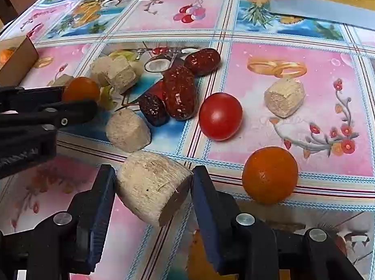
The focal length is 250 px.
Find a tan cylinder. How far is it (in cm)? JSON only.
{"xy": [154, 187], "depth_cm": 10.2}
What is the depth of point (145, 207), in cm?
10.3
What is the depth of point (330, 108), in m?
0.153
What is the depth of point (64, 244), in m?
0.066
